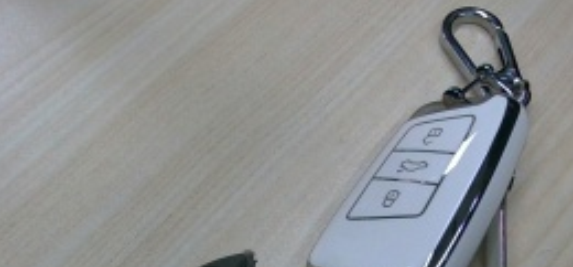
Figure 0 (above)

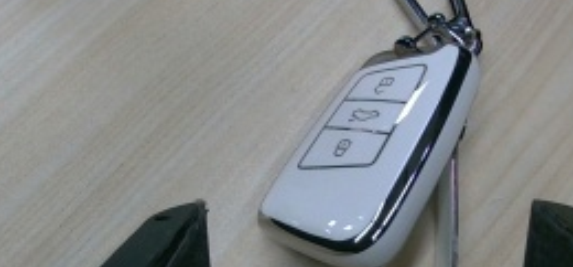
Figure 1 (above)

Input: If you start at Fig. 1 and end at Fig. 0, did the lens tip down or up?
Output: up
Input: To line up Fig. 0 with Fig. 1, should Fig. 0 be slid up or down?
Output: up
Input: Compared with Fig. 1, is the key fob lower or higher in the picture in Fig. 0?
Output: lower
